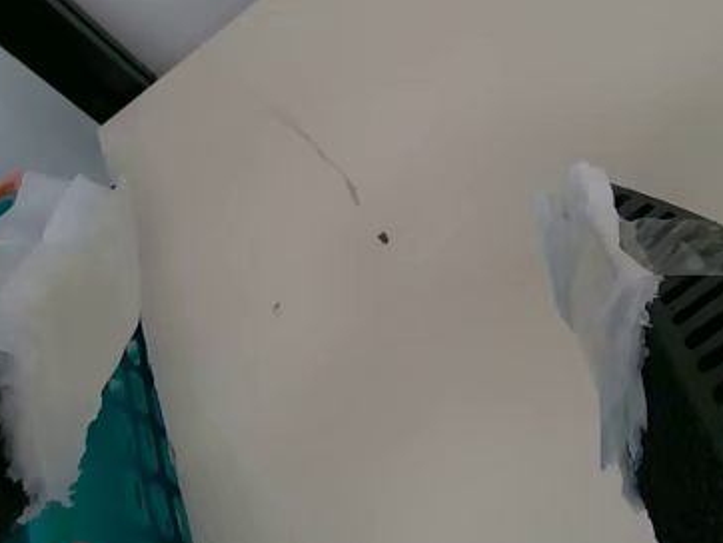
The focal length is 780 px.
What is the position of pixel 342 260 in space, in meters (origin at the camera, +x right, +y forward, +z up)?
(-0.008, 0.354, 0.005)

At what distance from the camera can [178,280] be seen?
40.4 cm

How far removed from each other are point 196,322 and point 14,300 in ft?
0.937

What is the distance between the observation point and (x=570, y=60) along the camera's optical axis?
34.1cm

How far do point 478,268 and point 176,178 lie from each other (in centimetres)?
20.6

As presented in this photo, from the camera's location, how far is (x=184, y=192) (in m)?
0.435

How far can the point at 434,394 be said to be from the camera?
30.2cm

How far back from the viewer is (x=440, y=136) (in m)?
0.359

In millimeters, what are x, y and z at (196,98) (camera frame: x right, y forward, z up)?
(-100, 472, 106)

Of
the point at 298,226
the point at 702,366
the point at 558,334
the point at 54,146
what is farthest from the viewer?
the point at 54,146

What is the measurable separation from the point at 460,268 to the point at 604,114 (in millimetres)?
89

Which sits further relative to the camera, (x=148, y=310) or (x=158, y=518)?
(x=148, y=310)

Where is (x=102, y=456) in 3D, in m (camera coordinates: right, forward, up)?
(-0.101, 0.316, -0.072)

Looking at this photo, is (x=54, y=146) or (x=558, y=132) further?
(x=54, y=146)

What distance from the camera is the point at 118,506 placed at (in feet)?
1.002

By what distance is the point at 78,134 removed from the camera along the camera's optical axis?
1.832ft

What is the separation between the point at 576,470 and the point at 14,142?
0.453 meters

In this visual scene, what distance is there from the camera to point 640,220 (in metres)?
0.108

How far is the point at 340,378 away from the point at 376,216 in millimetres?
76

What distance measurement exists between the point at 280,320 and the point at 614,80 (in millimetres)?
181

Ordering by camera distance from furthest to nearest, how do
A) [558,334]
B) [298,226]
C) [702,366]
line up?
[298,226]
[558,334]
[702,366]

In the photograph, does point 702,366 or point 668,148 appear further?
point 668,148

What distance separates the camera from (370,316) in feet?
1.093
